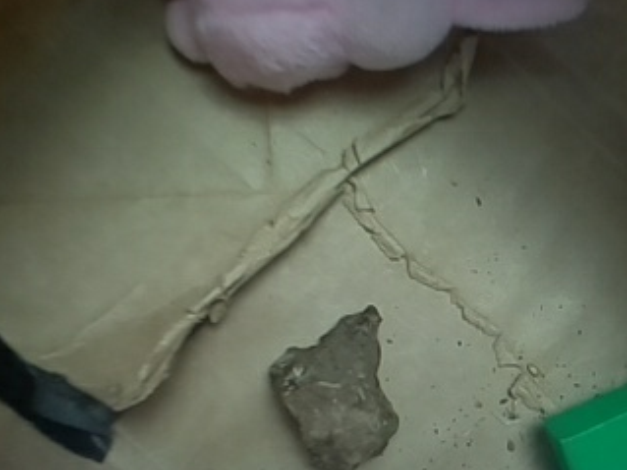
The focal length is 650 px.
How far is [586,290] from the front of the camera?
200 mm

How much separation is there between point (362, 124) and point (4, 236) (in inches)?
4.40

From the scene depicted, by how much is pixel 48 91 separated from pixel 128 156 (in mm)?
31

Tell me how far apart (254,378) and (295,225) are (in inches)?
1.88

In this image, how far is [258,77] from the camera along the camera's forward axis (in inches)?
7.28

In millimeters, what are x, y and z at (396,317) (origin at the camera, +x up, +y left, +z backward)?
(-25, -25, -199)

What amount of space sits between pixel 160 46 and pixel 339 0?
0.068m

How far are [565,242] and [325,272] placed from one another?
77mm

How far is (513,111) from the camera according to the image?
20.6 centimetres

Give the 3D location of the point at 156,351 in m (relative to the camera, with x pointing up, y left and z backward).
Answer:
(-0.033, 0.046, -0.189)

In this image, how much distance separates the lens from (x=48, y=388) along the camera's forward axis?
7.32 inches

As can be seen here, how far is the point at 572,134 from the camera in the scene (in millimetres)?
204

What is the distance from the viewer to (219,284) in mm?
193

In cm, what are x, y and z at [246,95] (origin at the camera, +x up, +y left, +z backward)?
(4.3, 2.1, -20.7)

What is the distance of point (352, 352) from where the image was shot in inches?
6.95

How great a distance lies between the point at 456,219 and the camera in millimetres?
204

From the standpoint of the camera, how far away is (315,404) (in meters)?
0.170

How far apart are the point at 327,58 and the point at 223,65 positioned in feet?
0.097
